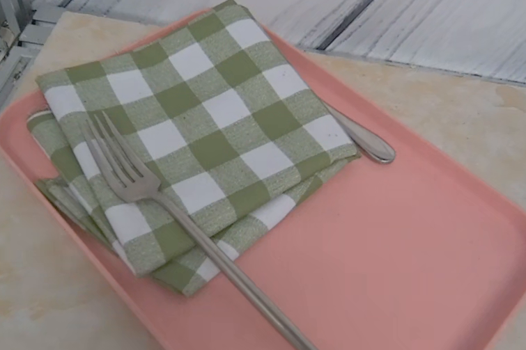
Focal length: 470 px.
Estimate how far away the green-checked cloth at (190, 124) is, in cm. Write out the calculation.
Physical span ~ 18.1 cm
Edges: (72, 220), (280, 52)
Apparent span = sqrt((280 - 72)**2 + (220 - 52)**2) = 267 px
Distance from the camera = focal length * physical span / apparent span = 470 * 18.1 / 267 = 31.9 cm
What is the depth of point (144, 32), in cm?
38.6
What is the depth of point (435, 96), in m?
0.370
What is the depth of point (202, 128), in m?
0.306
